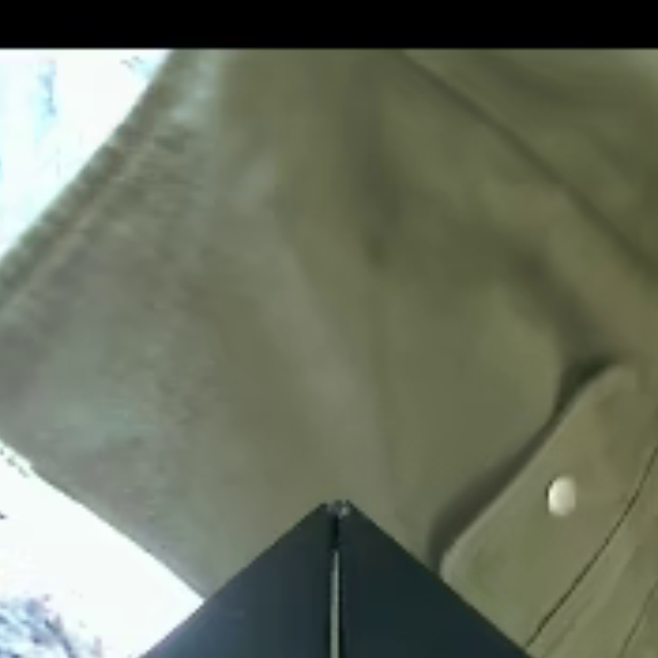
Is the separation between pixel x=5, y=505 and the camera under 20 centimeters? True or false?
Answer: false
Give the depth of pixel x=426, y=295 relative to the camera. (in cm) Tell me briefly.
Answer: The camera sees pixel x=426, y=295 at a depth of 35.3 centimeters.
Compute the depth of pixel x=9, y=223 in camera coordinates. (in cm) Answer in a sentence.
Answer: The estimated depth of pixel x=9, y=223 from the camera is 34.0 centimeters.
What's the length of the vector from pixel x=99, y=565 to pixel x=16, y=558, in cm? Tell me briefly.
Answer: Pixel x=99, y=565 and pixel x=16, y=558 are 3.0 centimeters apart.
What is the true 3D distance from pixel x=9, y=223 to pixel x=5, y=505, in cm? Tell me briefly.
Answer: The distance from pixel x=9, y=223 to pixel x=5, y=505 is 10.6 centimeters.
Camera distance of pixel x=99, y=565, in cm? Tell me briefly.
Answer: The picture puts pixel x=99, y=565 at a depth of 33.7 centimeters.
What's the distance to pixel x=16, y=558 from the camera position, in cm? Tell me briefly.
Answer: The picture puts pixel x=16, y=558 at a depth of 33.0 centimeters.
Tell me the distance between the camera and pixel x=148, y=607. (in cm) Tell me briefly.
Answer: Pixel x=148, y=607 lies at roughly 33.9 centimeters from the camera.
